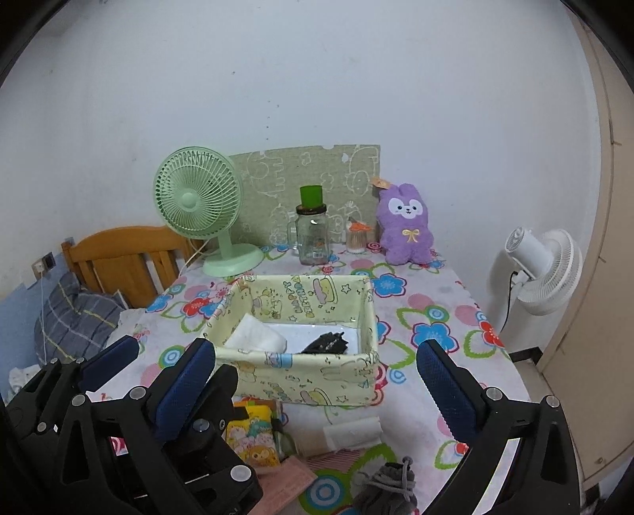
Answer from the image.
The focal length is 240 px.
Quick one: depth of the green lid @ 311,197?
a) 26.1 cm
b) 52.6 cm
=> b
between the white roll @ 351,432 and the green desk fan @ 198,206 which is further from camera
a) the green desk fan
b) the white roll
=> a
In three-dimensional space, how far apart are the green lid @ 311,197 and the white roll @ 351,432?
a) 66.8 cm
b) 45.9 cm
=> b
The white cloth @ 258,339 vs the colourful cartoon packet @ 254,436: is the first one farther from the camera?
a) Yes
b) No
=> a
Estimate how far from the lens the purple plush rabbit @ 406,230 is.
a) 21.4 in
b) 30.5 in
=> a
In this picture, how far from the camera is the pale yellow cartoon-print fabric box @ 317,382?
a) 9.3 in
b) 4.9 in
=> a
